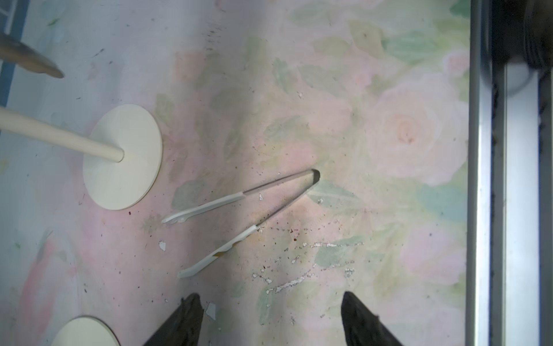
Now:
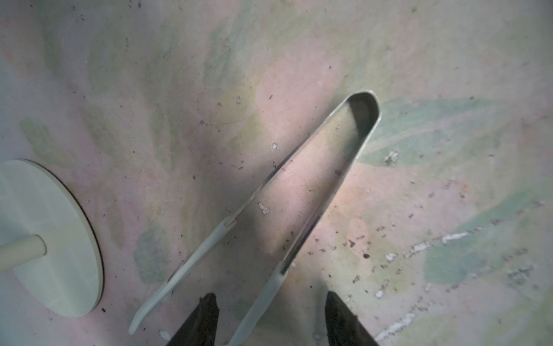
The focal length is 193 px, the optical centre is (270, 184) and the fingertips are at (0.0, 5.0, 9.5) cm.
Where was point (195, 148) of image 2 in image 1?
[244, 155]
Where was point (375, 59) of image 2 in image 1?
[328, 162]
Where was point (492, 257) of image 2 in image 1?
[342, 260]
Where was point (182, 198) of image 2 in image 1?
[224, 173]
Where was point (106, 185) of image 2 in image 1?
[186, 147]
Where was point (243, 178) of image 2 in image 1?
[258, 179]
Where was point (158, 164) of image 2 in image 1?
[221, 152]
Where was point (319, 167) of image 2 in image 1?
[293, 191]
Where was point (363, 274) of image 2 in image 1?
[290, 248]
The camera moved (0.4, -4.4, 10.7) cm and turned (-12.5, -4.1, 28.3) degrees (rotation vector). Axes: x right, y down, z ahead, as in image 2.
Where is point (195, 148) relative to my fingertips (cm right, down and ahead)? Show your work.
In image 1: (244, 155)
Lens distortion: small, but non-square pixels can throw off triangulation
Depth ≈ 10.9 cm
Right of the camera = (x - centre x) · depth / focal length = (195 - 270) · 10.9 / 193 = -4.2 cm
Down from the camera = (y - centre y) · depth / focal length = (148 - 184) · 10.9 / 193 = -2.0 cm
Offset = (right, down, depth) - fingertips = (-4.2, -2.0, 10.9) - (0.0, 5.0, 9.5) = (-4.2, -7.0, 1.4) cm
Would closing now pinch that exact spot? no
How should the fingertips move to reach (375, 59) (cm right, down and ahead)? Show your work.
In image 1: (328, 162)
Lens distortion: small
Without the rotation = (328, 162) rotated by (12.5, 4.1, -28.3) degrees = (317, 87)
Parallax in x = 317 - 375 = -58 px
Pixels from centre = 317 - 270 = 47 px
Depth = (focal length · move right - pixels from centre · move ahead) / parallax = (193 · 0.4 - 47 · 10.7) / (-58) = (77.2 - 502.9) / (-58) = -425.7 / (-58) = 7.3 cm
Right of the camera ≈ 4.0 cm
Down from the camera ≈ -4.5 cm
Offset = (right, down, depth) - fingertips = (4.0, -4.5, 7.3) - (0.0, 5.0, 9.5) = (4.0, -9.5, -2.2) cm
Would closing now pinch that exact spot? no
